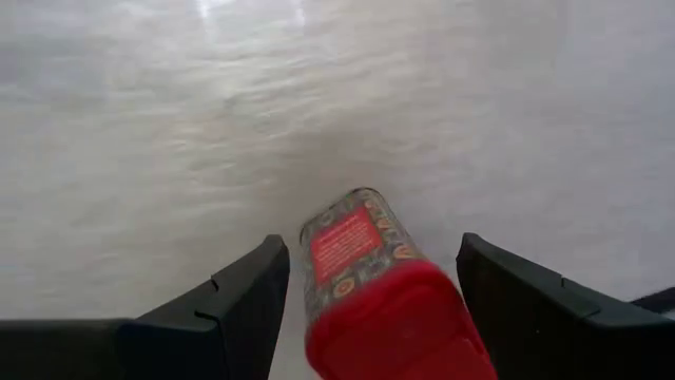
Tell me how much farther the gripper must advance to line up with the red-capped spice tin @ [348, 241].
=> About 24 millimetres along the axis.
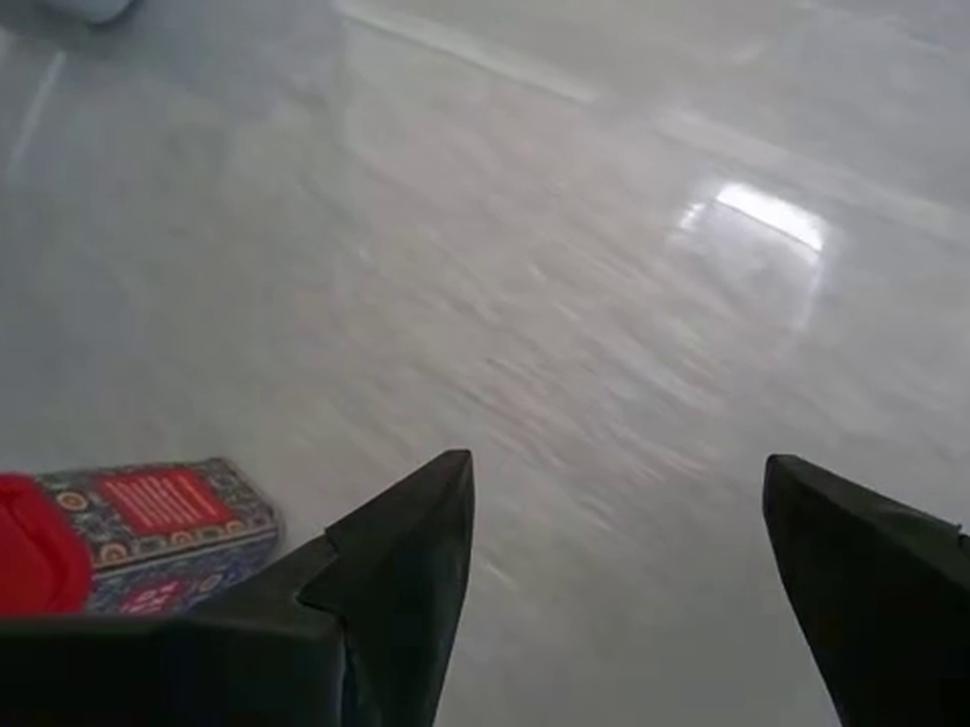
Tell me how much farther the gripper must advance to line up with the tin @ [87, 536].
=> About 58 millimetres along the axis.
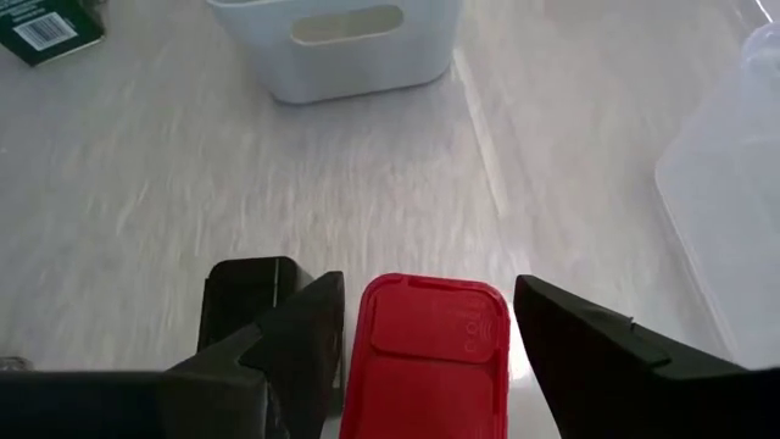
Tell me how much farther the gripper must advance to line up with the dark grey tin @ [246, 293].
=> About 17 millimetres along the axis.
